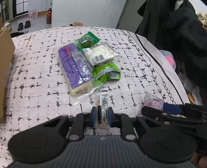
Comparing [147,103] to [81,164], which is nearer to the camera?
[81,164]

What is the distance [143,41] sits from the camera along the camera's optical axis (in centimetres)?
31.6

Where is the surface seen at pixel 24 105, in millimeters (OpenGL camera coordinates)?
(-139, -34, -128)

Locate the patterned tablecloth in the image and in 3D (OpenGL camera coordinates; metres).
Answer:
[38,77], at (-0.130, 0.018, -0.165)

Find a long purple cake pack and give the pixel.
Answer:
(75, 67)

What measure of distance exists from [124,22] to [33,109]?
133.5 cm

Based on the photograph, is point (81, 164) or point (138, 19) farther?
point (138, 19)

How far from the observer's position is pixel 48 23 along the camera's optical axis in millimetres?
1129

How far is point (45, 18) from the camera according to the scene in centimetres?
126.1

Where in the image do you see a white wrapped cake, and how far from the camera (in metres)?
(102,52), 0.194 metres

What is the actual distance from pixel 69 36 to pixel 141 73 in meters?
0.230

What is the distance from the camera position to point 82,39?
0.210 meters

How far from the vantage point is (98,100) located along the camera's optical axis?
0.529 ft

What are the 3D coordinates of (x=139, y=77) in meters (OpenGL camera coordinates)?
(0.089, 0.021, -0.217)

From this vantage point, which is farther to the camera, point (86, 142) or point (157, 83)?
point (157, 83)

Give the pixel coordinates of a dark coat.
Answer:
[181,39]

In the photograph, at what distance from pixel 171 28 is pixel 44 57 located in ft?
1.303

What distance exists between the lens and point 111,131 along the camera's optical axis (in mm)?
144

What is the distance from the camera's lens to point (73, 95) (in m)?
0.165

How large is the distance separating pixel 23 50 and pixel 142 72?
1.101 feet

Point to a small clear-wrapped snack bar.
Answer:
(103, 102)

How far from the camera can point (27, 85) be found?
14.9 centimetres
